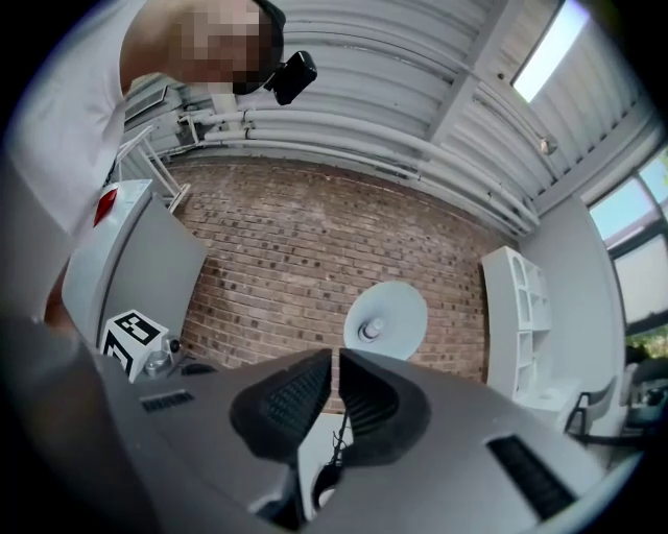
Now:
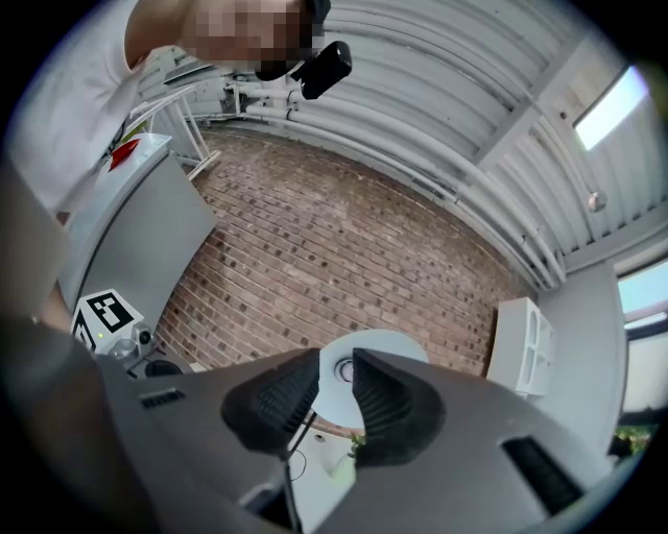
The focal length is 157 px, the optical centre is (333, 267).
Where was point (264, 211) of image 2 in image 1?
[248, 230]
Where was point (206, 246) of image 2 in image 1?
[202, 277]
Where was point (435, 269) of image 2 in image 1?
[416, 243]
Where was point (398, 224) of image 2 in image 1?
[372, 212]
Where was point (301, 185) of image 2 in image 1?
[276, 198]
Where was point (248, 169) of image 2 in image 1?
[222, 194]
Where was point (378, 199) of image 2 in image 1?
[349, 194]
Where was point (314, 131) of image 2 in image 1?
[275, 145]
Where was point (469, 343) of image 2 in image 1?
[464, 300]
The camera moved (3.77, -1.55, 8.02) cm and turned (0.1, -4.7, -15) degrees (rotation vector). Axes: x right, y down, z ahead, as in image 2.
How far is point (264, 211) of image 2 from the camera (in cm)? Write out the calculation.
In image 1: (248, 230)
Lens distortion: too large to triangulate
Depth ≈ 93.7 cm
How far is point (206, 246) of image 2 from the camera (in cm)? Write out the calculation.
In image 1: (202, 277)
Lens distortion: too large to triangulate
Depth ≈ 81.1 cm
